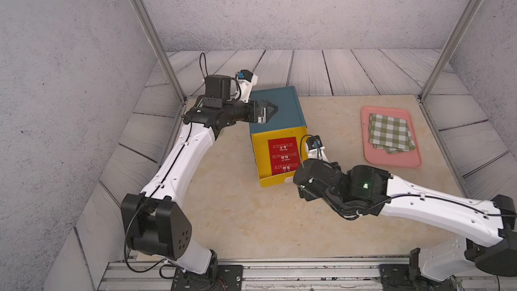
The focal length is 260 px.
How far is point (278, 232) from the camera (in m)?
0.84
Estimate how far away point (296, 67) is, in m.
1.15
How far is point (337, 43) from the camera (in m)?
1.06
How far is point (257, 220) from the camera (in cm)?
86.4
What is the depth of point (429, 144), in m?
1.06
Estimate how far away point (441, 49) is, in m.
1.07
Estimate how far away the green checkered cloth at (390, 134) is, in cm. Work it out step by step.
Endpoints: (367, 131), (412, 137)
Physical size ≈ 18.3 cm
Apparent size = √((412 − 367)² + (137 − 131)²) = 45 px
Depth = focal length × physical size ÷ apparent size = 260 × 18.3 ÷ 45 = 105.7 cm
